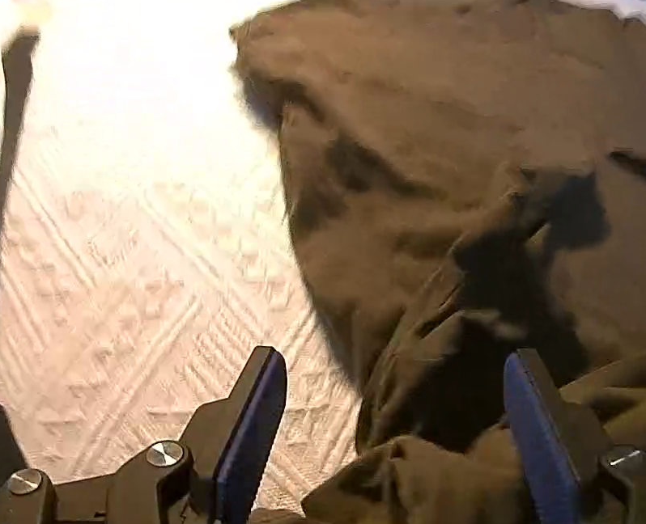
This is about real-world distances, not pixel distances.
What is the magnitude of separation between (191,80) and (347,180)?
12.2cm

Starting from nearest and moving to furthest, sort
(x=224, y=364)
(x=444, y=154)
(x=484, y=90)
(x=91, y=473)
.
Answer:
(x=91, y=473) < (x=224, y=364) < (x=444, y=154) < (x=484, y=90)

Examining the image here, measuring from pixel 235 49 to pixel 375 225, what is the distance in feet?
0.518

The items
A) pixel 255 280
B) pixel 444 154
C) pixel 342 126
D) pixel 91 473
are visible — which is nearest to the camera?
pixel 91 473

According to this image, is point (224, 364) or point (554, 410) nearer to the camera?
point (554, 410)

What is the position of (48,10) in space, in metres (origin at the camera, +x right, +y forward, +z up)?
(-0.213, 0.294, 0.180)

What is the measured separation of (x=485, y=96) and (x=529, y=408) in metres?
0.249

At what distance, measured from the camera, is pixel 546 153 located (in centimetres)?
26.8

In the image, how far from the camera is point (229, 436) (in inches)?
3.41

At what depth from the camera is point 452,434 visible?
6.39 inches

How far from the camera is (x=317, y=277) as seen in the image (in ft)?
0.654

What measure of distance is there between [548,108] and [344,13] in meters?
0.160

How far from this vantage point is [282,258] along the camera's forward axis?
0.213m

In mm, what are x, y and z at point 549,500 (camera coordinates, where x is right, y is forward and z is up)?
(39, 76, -44)

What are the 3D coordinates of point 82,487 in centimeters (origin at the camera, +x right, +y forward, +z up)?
(-4.5, 7.6, -4.1)

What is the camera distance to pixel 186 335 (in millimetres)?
188

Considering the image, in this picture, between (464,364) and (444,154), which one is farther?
(444,154)

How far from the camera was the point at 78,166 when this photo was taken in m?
0.224

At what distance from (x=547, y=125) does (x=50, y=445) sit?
12.55 inches

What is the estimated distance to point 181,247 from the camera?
0.209m

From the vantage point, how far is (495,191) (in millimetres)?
238

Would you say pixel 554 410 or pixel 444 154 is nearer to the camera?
pixel 554 410

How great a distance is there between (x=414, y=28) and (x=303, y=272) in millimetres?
223
